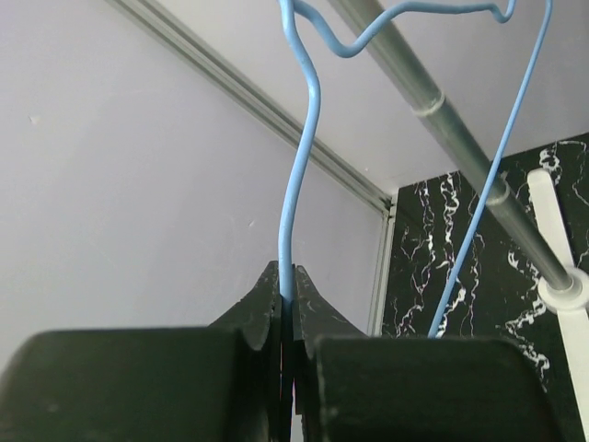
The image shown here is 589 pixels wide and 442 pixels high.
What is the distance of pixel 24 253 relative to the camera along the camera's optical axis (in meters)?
0.371

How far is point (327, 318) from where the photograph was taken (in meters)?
0.091

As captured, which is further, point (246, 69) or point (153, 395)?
point (246, 69)

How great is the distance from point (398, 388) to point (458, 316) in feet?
1.888

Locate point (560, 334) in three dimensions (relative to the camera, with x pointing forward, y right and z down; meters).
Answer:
(0.437, 0.326, 0.136)

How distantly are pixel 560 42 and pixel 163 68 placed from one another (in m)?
0.511

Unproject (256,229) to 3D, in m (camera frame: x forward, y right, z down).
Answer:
(0.572, -0.063, 0.009)

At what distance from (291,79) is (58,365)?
0.580m

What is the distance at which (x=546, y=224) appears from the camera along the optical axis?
494 millimetres

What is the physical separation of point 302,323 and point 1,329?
400 millimetres

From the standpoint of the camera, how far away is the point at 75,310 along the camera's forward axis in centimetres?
39.2

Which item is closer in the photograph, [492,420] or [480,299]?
[492,420]

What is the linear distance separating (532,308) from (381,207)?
1.194ft

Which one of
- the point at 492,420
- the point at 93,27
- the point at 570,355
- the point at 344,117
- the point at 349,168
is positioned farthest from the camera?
the point at 349,168

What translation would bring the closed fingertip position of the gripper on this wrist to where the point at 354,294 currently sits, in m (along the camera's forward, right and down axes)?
(0.547, 0.116, 0.116)

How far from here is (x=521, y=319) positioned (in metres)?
0.476

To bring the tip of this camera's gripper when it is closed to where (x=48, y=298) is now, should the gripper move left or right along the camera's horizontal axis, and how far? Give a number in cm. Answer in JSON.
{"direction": "left", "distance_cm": 26.2}

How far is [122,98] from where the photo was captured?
0.466 m

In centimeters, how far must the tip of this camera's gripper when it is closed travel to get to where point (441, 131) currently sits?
16.4

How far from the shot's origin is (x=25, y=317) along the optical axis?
362 mm

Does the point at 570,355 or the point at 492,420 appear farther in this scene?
the point at 570,355

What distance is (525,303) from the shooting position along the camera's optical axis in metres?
0.481

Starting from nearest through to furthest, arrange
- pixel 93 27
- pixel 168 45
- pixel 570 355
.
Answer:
1. pixel 570 355
2. pixel 93 27
3. pixel 168 45

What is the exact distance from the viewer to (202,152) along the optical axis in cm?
53.1

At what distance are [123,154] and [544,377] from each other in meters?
0.590

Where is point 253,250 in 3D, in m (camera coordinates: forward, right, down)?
(0.562, -0.066, 0.040)

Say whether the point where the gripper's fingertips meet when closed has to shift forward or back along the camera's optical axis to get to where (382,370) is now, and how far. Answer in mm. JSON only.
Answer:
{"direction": "back", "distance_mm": 116}
